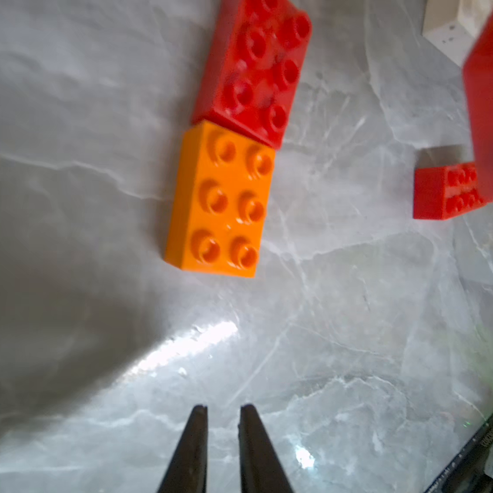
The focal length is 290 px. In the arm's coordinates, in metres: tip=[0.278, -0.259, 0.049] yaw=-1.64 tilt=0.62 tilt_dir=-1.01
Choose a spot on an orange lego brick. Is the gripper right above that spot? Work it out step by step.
Orange lego brick: at (225, 171)
Spot straight below the gripper: (179, 373)
Error right in the picture ≈ 0.011 m
Error up in the picture ≈ 0.078 m
Picture right, in the arm's axes = (cos(yaw), sin(yaw)) = (cos(-1.64), sin(-1.64)) = (-0.069, -0.998)
Picture up, in the arm's axes = (-sin(yaw), cos(yaw)) = (0.998, -0.069)
Move = error right × picture right + error up × picture up = 0.011 × (-0.069, -0.998) + 0.078 × (0.998, -0.069) = (0.077, -0.016) m
Target = tip + move = (0.278, -0.259) + (0.077, -0.016) = (0.355, -0.275) m
Length of the move = √(0.077² + (-0.016)²) = 0.079 m
Lined up (within 0.02 m)? 0.079 ≥ 0.02, so no
